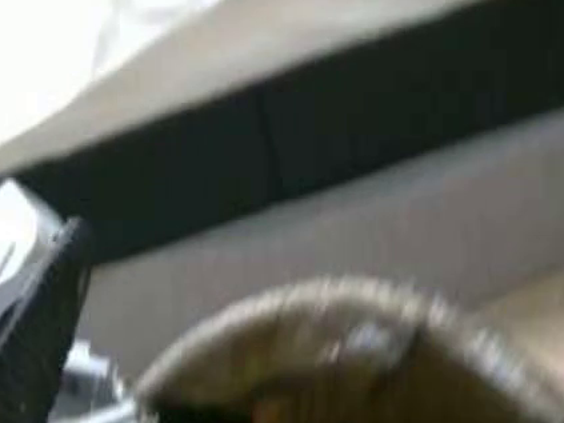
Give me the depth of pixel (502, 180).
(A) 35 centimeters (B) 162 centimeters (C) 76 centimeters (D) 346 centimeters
(C) 76 centimeters
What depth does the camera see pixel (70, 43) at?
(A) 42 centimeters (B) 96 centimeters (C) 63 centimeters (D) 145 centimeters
(C) 63 centimeters
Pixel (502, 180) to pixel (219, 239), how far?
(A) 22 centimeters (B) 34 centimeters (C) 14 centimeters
(B) 34 centimeters
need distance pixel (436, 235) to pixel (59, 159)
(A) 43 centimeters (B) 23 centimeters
(A) 43 centimeters
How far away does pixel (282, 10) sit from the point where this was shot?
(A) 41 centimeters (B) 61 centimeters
(B) 61 centimeters
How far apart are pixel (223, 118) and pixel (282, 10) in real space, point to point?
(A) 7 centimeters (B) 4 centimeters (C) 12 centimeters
(C) 12 centimeters
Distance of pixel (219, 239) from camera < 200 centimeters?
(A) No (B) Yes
(B) Yes
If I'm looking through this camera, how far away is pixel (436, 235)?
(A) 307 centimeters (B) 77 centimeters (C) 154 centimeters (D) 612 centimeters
(B) 77 centimeters
